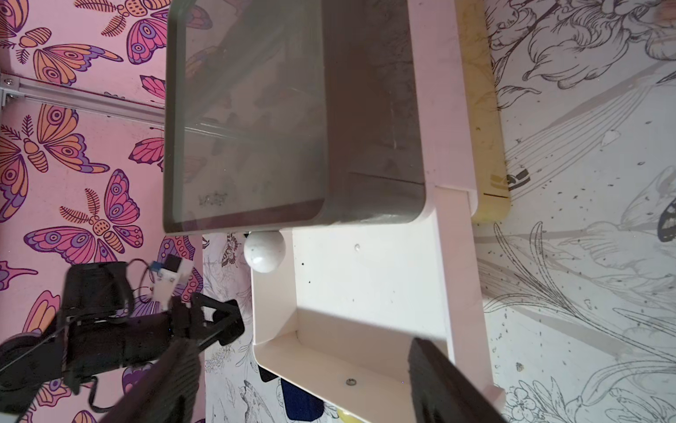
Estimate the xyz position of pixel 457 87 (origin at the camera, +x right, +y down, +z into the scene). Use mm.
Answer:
(78, -77, 204)

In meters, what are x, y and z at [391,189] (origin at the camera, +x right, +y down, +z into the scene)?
(0.023, -0.009, 0.135)

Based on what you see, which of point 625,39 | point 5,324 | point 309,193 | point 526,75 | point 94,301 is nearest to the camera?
point 309,193

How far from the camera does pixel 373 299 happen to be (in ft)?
0.864

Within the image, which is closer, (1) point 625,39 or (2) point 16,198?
(1) point 625,39

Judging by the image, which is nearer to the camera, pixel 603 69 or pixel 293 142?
pixel 293 142

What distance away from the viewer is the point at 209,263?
2.166ft

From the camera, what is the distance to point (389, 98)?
0.457ft

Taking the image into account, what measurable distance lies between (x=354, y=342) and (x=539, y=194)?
18.8cm

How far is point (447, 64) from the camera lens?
0.195m

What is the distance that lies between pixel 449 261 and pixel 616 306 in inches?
5.49

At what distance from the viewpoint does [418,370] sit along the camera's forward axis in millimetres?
96

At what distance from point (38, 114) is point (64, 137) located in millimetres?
61

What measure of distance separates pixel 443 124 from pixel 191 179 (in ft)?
0.579

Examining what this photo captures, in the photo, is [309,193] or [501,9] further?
[501,9]

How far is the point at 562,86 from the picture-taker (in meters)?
0.244

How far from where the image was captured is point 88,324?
1.055 ft

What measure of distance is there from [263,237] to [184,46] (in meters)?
0.171

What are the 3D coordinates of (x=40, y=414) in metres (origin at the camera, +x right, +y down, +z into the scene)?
(-0.547, 0.347, 0.508)

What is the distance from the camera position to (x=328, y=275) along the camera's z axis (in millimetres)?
298

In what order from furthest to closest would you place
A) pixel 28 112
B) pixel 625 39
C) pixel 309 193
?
pixel 28 112
pixel 625 39
pixel 309 193

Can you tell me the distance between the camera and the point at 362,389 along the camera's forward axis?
9.40 inches

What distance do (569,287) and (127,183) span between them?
786 mm
